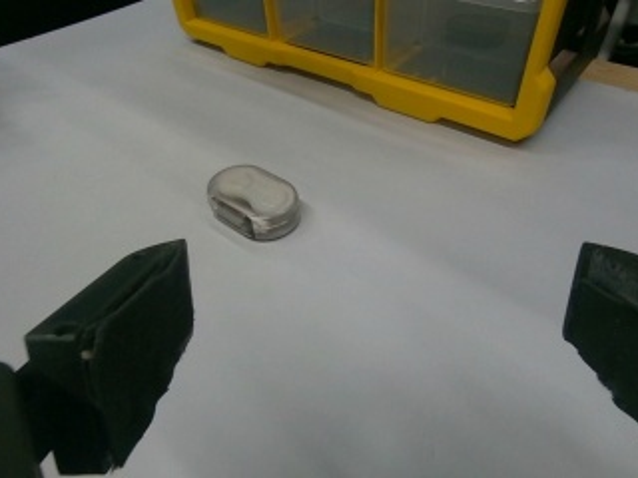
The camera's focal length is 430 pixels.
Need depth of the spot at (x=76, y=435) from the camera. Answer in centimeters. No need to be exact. 6 cm.
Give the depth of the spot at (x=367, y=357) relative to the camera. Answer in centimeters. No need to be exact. 21 cm.
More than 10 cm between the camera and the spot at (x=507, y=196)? Yes.
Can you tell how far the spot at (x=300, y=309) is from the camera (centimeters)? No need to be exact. 23 cm.
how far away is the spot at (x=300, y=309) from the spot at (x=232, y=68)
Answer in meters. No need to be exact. 0.31 m.
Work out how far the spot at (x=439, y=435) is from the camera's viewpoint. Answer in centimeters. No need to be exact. 18 cm.
